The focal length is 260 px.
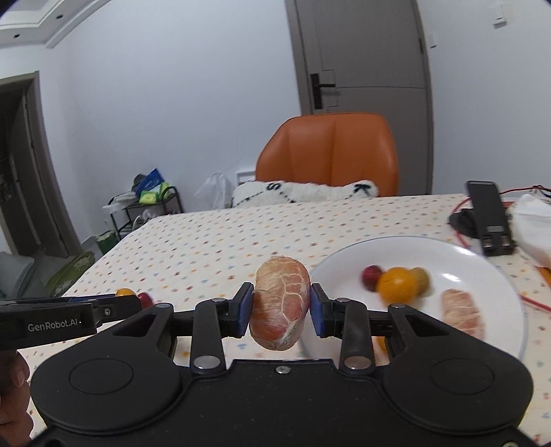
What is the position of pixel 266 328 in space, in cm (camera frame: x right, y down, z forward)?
(-0.8, 4.9, 11.8)

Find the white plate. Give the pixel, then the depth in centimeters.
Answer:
[458,255], 22.4 centimeters

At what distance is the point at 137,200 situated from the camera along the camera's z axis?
1.746 m

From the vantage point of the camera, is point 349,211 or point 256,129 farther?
point 256,129

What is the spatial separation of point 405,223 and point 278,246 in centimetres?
19.9

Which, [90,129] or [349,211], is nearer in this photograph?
[349,211]

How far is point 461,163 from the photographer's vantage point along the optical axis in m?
1.127

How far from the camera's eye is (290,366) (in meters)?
0.057

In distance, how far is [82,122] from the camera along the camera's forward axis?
1665 millimetres

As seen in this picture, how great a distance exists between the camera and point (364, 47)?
4.111 feet

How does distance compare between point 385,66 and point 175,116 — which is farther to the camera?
point 175,116

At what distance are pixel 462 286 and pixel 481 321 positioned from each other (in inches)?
2.47

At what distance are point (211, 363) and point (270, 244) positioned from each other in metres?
0.316

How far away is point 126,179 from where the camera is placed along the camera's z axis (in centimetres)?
187.0

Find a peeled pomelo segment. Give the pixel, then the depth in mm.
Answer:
[279,303], 125 mm

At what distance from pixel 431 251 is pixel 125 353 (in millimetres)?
278

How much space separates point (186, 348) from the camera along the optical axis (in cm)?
21.4

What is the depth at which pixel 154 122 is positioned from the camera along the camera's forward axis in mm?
1633

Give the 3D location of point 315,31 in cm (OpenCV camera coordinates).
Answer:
(20.1, -121.3, 124.7)
